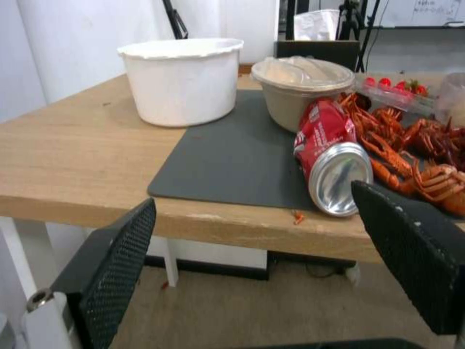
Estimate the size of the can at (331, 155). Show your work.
Real size ≈ 12.6 cm
Edge pixels: (311, 103), (353, 213)
Size in the image = √((353 - 311)² + (213 - 103)²) = 118 px
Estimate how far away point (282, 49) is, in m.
0.66
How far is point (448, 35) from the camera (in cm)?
222.7
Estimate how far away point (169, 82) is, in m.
0.36
